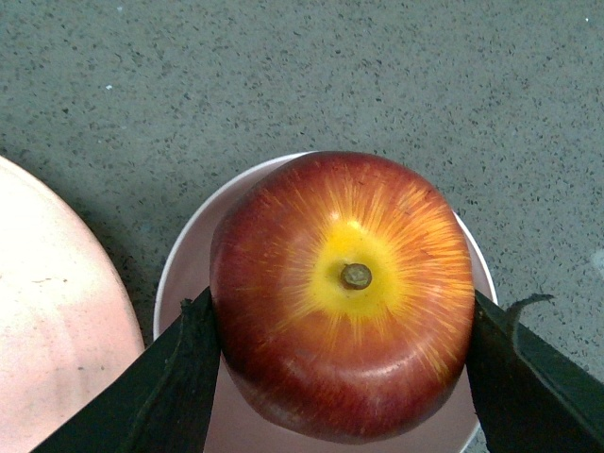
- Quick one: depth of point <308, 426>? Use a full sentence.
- The distance from the camera to point <308, 426> is 3.2 inches.
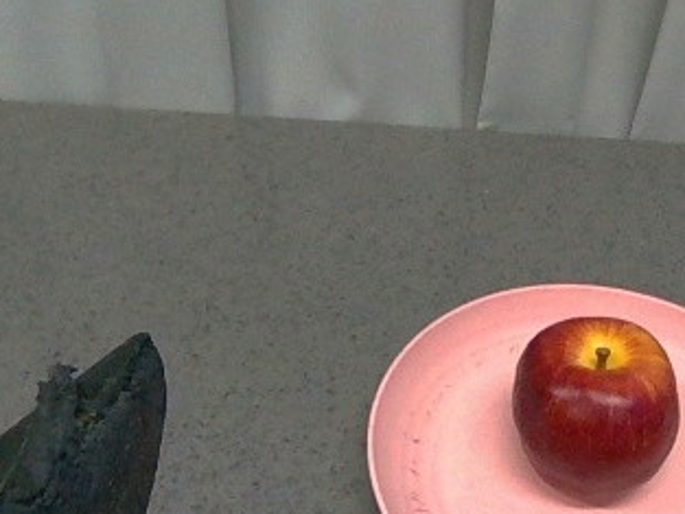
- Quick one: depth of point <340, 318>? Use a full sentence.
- The distance from the camera to point <340, 318> is 20.8 inches.
